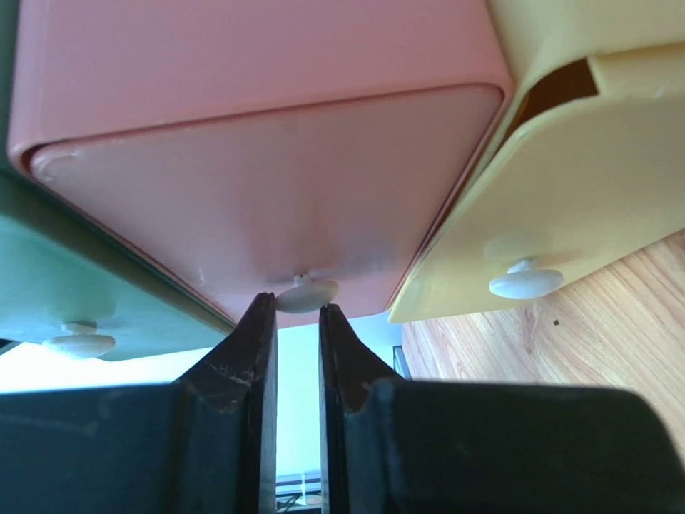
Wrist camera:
Which of these is closer to the viewer: the white knob at (307, 291) or the surface at (614, 491)? Reply in plain English. Going with the surface at (614, 491).
Where along the depth axis is the pink drawer at (285, 193), counting from the camera? Answer in centimeters. Reply in plain English. The depth is 8.6 centimeters.
So how far is the pink drawer at (285, 193) from the surface at (614, 491)? Answer in centimeters. Reply in plain English. roughly 6.8 centimeters
